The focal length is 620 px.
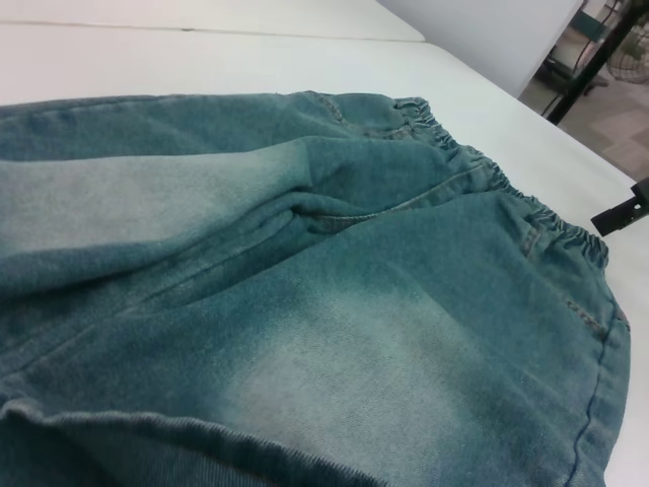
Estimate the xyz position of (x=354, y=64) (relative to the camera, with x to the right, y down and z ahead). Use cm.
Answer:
(4.0, -19.9, 67.3)

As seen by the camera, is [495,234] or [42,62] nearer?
[42,62]

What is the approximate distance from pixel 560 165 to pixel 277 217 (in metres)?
0.48

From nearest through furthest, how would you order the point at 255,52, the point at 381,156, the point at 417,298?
the point at 417,298
the point at 381,156
the point at 255,52

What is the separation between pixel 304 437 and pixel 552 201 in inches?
17.25

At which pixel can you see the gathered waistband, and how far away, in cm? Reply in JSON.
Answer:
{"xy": [477, 162], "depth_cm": 51.1}

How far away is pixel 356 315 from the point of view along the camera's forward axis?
0.32 meters

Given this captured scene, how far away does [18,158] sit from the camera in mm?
319

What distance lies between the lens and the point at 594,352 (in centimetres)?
40.1

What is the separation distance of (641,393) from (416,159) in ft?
0.70

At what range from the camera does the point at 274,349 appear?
0.28 metres

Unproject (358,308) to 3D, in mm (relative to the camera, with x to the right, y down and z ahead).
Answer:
(21, 33, 326)

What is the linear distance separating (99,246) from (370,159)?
0.679ft

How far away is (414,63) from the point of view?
779mm

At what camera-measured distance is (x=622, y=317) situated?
0.45 m

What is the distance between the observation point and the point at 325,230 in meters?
0.36

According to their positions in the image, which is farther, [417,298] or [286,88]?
[286,88]

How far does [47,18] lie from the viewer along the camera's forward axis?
44.9 cm
